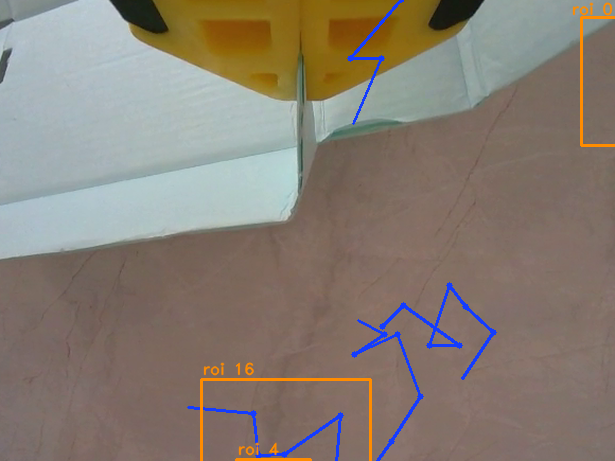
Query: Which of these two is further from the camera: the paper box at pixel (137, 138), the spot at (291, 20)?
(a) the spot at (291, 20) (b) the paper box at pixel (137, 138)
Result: (b) the paper box at pixel (137, 138)
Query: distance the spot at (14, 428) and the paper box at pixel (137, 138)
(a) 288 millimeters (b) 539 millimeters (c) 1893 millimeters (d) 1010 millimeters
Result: (a) 288 millimeters
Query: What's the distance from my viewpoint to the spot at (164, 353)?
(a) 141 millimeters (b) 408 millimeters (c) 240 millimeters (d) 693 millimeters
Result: (c) 240 millimeters
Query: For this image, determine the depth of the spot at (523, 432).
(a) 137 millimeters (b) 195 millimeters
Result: (b) 195 millimeters
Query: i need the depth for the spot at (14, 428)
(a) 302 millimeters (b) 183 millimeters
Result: (a) 302 millimeters
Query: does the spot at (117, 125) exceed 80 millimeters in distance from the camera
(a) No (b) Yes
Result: (b) Yes
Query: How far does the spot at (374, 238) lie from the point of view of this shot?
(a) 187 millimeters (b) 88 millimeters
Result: (a) 187 millimeters
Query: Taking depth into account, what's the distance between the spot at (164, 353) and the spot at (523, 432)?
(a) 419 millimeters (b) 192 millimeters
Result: (b) 192 millimeters
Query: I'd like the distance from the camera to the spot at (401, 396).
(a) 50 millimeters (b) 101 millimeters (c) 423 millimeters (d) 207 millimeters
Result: (d) 207 millimeters
